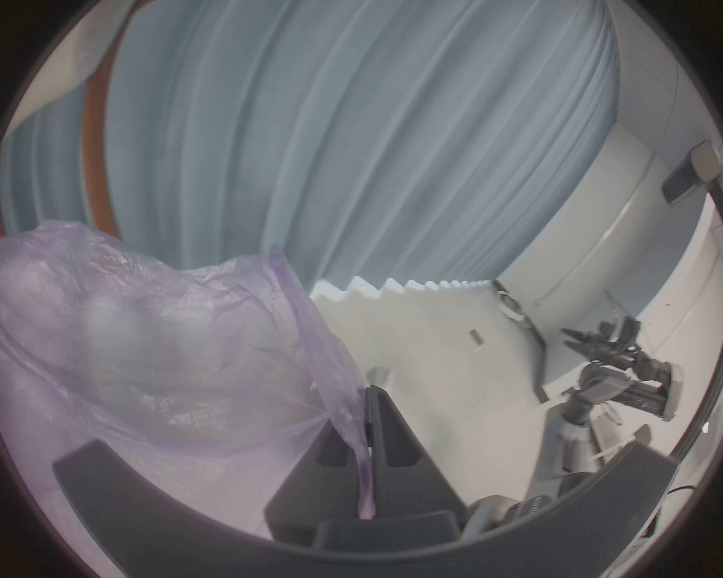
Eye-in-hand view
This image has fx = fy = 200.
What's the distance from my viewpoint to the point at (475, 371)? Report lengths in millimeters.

Approximately 934mm.

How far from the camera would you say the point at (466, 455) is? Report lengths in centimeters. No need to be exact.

Approximately 56cm.

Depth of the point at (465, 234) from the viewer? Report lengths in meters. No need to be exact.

Approximately 0.98m.

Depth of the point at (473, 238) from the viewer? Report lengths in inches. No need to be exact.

Approximately 41in.

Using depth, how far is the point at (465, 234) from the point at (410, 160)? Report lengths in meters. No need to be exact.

Approximately 0.65m.

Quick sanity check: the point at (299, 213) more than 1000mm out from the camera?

No.

